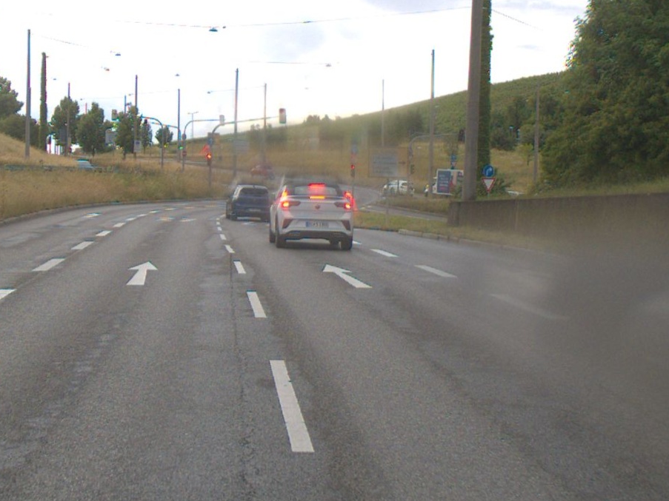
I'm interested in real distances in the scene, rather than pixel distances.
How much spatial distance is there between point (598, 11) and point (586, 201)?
10211 mm

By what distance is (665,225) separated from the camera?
23.1 metres

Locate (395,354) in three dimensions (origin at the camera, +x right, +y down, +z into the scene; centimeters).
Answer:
(51, 83, 1019)

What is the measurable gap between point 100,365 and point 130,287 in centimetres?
675

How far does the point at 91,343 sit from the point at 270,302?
4.00 metres

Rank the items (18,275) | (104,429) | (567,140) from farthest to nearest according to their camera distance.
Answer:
1. (567,140)
2. (18,275)
3. (104,429)

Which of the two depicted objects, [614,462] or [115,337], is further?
[115,337]

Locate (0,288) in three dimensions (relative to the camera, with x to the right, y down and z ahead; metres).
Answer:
(-4.36, 0.48, 15.36)

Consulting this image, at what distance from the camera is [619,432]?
24.1 ft

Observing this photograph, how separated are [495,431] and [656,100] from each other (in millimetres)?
25169

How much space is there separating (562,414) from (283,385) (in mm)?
2003

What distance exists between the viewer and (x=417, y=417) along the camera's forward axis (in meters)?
7.68

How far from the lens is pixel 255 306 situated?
544 inches

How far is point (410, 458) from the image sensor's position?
6618 mm

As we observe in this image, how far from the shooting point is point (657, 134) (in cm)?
3092

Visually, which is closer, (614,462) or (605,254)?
(614,462)

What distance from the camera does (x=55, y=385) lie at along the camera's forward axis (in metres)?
8.41

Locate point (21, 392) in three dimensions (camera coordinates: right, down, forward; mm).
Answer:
(-2112, 918, 7988)

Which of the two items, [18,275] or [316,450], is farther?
[18,275]

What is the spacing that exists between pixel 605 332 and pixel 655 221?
40.0 ft

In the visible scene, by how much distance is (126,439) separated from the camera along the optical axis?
22.2 feet

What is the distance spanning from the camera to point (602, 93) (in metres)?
34.0

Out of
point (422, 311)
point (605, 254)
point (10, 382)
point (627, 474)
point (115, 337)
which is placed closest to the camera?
point (627, 474)
